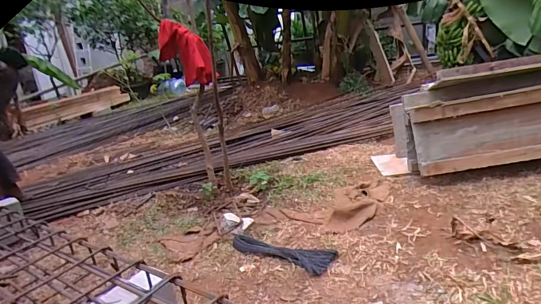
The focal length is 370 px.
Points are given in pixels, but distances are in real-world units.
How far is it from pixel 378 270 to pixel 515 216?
1.639 ft

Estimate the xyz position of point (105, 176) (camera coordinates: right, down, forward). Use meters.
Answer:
(-0.899, 0.133, 2.018)

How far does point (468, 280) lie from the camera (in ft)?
3.230

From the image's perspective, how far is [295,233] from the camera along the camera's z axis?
1.367 meters

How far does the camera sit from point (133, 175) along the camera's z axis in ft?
6.571

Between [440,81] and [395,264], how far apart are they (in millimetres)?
810

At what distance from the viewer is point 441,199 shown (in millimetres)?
1363

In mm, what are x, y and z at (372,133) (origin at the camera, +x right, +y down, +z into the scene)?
(664, -122, 2406)

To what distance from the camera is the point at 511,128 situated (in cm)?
150.6

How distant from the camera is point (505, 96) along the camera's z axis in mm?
1482

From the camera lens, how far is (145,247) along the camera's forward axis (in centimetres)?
141.6

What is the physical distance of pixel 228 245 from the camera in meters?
1.372

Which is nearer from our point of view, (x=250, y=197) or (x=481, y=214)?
(x=481, y=214)

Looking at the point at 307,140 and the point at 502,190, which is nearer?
the point at 502,190

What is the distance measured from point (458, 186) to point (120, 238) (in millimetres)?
1379

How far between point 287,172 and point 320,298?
0.922 meters

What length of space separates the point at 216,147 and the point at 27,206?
868 mm

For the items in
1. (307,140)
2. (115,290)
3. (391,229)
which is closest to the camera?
(115,290)

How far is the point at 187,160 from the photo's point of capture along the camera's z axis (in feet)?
6.932

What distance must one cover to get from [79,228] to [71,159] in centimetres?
98.1

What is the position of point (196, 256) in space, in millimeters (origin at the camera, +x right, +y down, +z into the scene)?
(-266, 377, 1334)

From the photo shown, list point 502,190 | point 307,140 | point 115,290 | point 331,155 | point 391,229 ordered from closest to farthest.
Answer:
point 115,290
point 391,229
point 502,190
point 331,155
point 307,140

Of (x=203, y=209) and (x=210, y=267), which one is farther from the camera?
(x=203, y=209)
